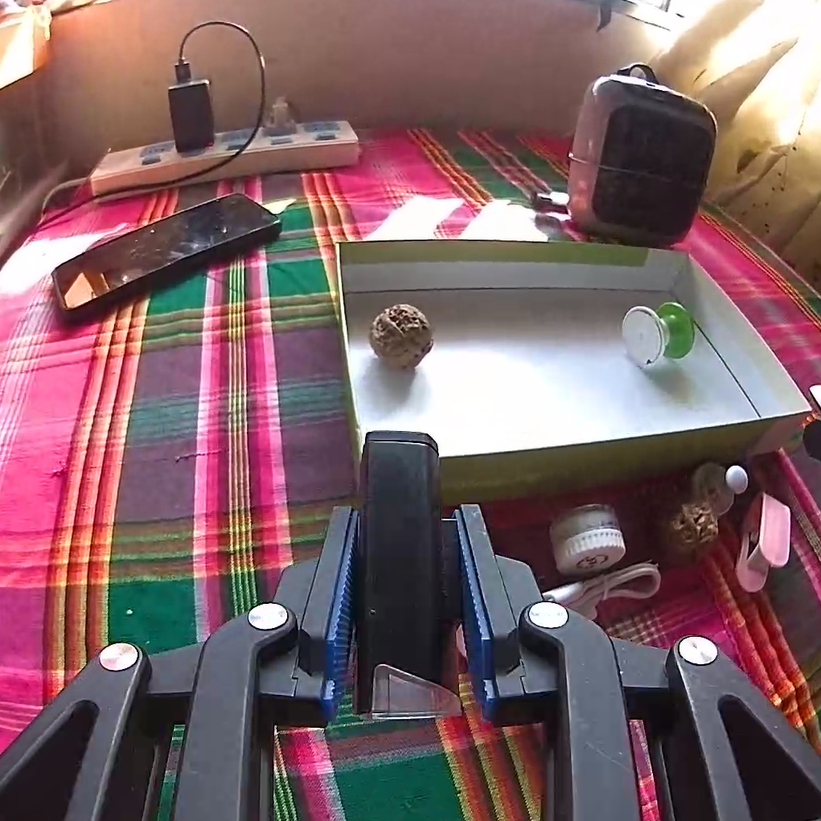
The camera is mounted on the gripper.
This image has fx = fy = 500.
Would the claim that the walnut at <400, 335> is larger than the shallow white box at <565, 464> be incorrect for the real objects? Answer: yes
For a vector drawn from the phone at <167, 251> to the walnut at <400, 335> in image coordinates, does its horizontal component point right or left? Answer: right
In the image, which direction should the green-and-white spool at <658, 335> be nudged to increase its distance from the walnut at <400, 335>, right or left? Answer: right
Which side of the photo is the green-and-white spool at <658, 335> not on, right or left? Answer: left
If the walnut at <400, 335> rested centered on top of the shallow white box at <565, 464>, would it hide the shallow white box at <565, 464> from a camera looking straight down? Answer: no
